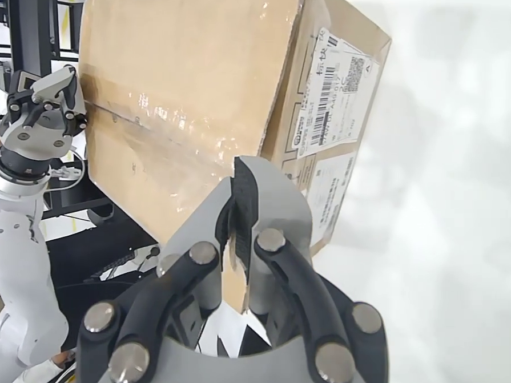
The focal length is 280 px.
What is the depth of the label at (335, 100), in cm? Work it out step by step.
Real span ≈ 8.2 cm
Edges: (323, 150), (350, 44)
Span in the image = √((350 - 323)² + (150 - 44)²) = 109 px
Depth = focal length · real span / span in the image = 280 · 8.2 / 109 = 21.1 cm
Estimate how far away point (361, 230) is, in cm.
31.2
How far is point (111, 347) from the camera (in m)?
0.06
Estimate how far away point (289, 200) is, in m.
0.10
